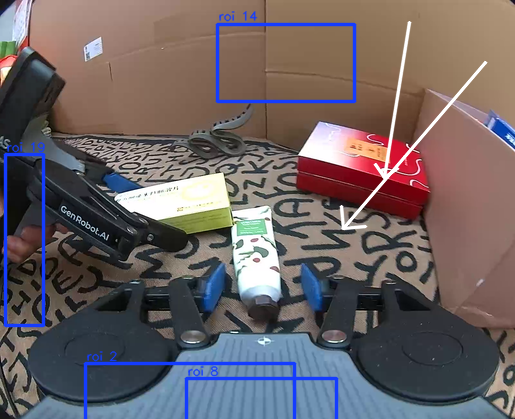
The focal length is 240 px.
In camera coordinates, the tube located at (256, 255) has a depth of 5.6 inches.
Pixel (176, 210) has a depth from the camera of 7.3 inches.
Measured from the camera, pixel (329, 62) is 10.6 inches away.
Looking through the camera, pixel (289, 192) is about 9.9 inches away.
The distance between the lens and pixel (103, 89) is 15.6 inches.
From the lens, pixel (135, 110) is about 16.1 inches away.
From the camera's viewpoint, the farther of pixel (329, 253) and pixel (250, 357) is pixel (329, 253).
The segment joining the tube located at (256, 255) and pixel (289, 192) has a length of 4.8 inches.
